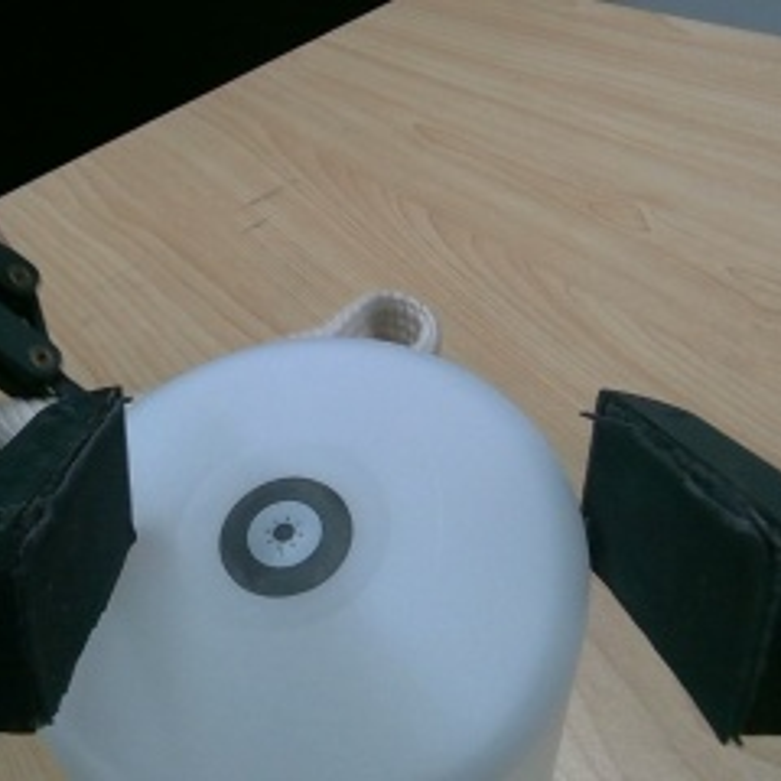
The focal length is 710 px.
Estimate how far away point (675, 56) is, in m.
0.402
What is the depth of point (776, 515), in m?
0.064
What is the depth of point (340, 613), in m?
0.079
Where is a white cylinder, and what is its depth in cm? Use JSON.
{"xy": [336, 639], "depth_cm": 7.7}
